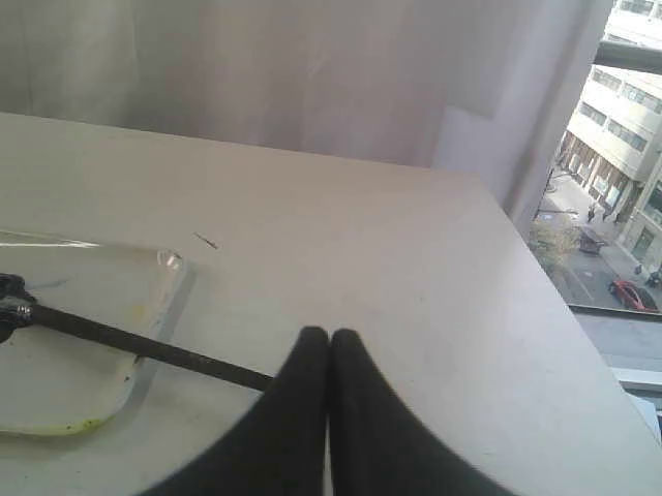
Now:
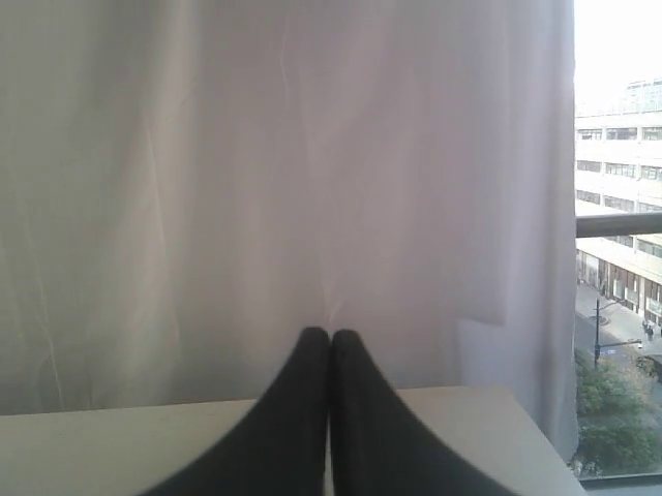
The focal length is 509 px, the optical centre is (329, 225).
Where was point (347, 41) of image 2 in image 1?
out of view
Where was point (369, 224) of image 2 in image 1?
out of view
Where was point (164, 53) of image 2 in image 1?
out of view
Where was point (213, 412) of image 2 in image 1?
[165, 147]
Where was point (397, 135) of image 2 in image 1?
out of view
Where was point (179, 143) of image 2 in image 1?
out of view
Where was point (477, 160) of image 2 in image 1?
out of view
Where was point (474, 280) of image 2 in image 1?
[478, 60]
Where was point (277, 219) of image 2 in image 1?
out of view
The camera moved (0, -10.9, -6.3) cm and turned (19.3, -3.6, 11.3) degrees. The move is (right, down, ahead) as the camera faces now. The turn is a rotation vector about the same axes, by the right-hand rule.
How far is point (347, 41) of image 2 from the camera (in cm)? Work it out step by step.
In image 1: out of view, so can't triangulate
Depth by eye ≈ 68.0 cm
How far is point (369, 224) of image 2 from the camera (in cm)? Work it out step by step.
In image 1: out of view, so can't triangulate
Depth by eye ≈ 76.4 cm
